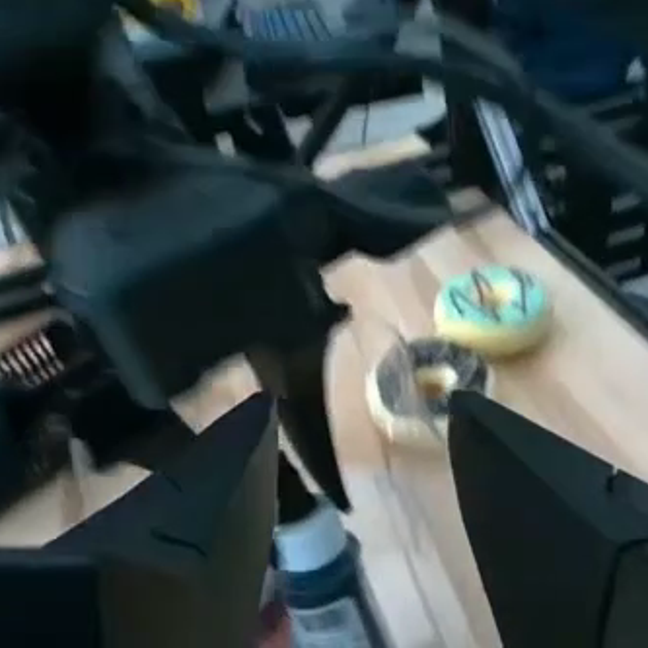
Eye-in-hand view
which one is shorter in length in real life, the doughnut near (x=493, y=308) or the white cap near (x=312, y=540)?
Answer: white cap
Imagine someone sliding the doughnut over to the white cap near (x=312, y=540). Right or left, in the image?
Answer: left
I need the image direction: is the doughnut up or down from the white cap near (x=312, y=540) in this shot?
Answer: up
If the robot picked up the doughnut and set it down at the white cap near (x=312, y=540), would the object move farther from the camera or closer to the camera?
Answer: closer
